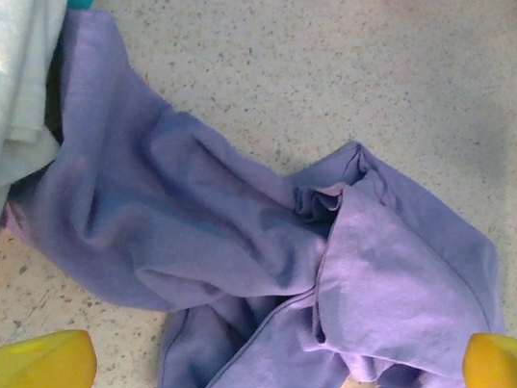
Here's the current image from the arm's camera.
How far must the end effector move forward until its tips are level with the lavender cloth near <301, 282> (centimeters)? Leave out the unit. 11.2
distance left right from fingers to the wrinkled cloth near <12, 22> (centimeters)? left by 10.9
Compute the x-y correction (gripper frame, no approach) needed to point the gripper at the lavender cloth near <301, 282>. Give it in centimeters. right by 1.4; down by 6.3
